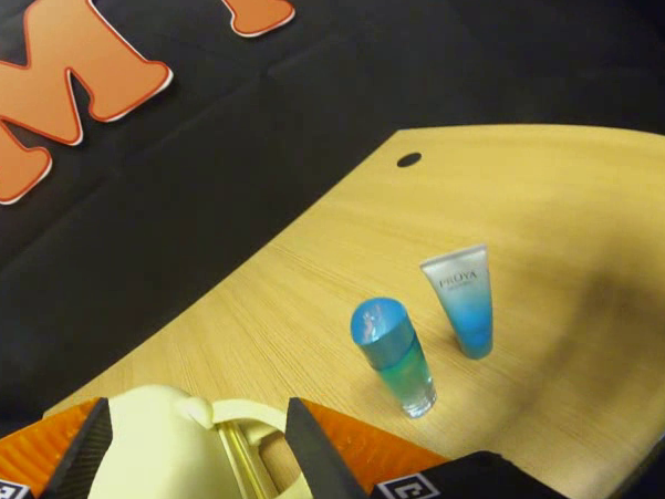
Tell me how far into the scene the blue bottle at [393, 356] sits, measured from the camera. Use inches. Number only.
8.9
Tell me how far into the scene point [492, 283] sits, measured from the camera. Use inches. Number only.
14.8
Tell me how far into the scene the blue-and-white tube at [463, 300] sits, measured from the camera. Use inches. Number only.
10.6
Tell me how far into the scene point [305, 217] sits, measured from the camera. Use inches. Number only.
31.1
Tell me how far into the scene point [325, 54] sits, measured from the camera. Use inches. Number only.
28.7
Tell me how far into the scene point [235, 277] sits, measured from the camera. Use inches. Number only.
28.5
